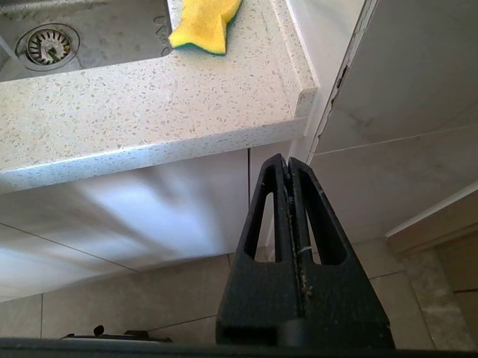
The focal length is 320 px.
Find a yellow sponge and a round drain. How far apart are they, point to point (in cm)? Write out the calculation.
Yellow sponge: at (206, 14), depth ≈ 33.6 cm
Round drain: at (47, 46), depth ≈ 67.1 cm
Gap in the image plane ≈ 40.1 cm
Depth gap = 67.1 − 33.6 = 33.5 cm
Distance = √(gap in the image plane² + depth gap²) = √(40.1² + 33.5²) = 52.3 cm
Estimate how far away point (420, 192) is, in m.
0.71
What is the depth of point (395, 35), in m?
0.21
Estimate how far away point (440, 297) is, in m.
1.14
